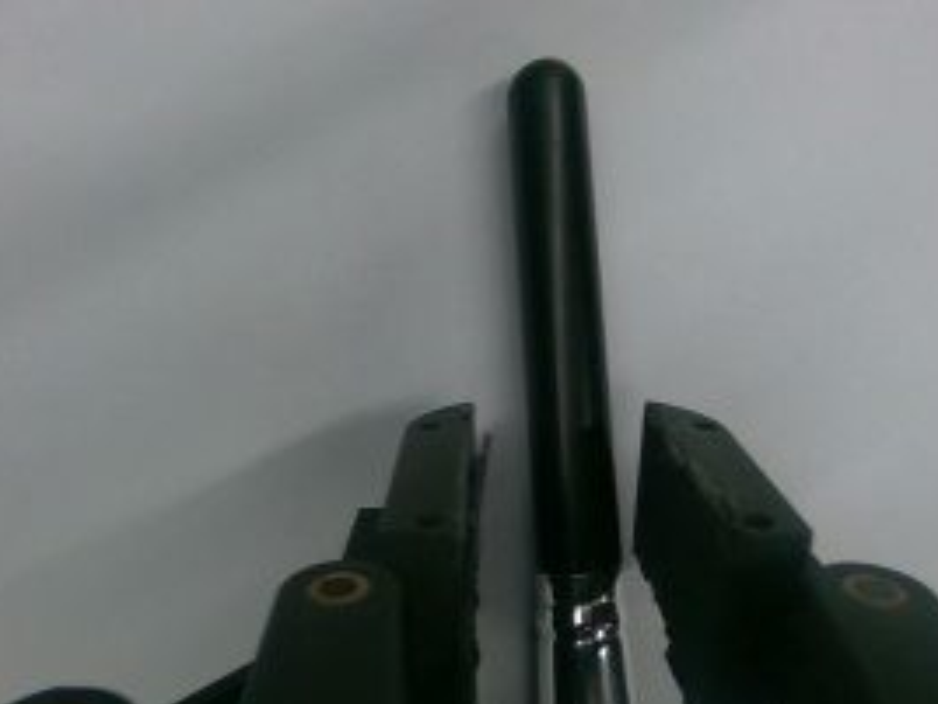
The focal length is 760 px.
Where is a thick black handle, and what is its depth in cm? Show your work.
Location: (561, 352)
Edges: (542, 60), (581, 574)
Span in pixels = √((581 - 542)² + (574 - 60)²) = 515 px
Real span ≈ 6.5 cm
Depth = focal length · real span / span in pixels = 760 · 6.5 / 515 = 9.6 cm
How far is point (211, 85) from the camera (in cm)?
11.8
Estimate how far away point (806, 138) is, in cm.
12.1
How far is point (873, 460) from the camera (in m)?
0.12
